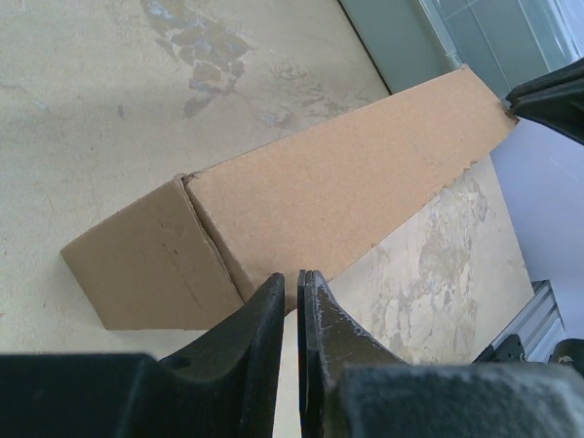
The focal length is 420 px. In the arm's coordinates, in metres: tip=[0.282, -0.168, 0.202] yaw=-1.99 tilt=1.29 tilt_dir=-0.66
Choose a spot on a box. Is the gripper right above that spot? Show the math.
Box: pixel (292, 208)
Going straight down, the gripper lands at: (127, 318)
Gap right in the image ≈ 0.004 m
Gap up in the image ≈ 0.029 m
Image right, in the arm's axes = (cos(yaw), sin(yaw)) = (cos(-1.99), sin(-1.99)) = (-0.407, -0.913)
Image up, in the arm's axes = (-sin(yaw), cos(yaw)) = (0.913, -0.407)
Move = gap right × image right + gap up × image up = 0.004 × (-0.407, -0.913) + 0.029 × (0.913, -0.407) = (0.025, -0.015) m
New position = tip + move = (0.282, -0.168) + (0.025, -0.015) = (0.307, -0.183) m
Distance to move = √(0.025² + (-0.015)²) = 0.029 m
Lined up (within 0.02 m)? 0.029 ≥ 0.02, so no
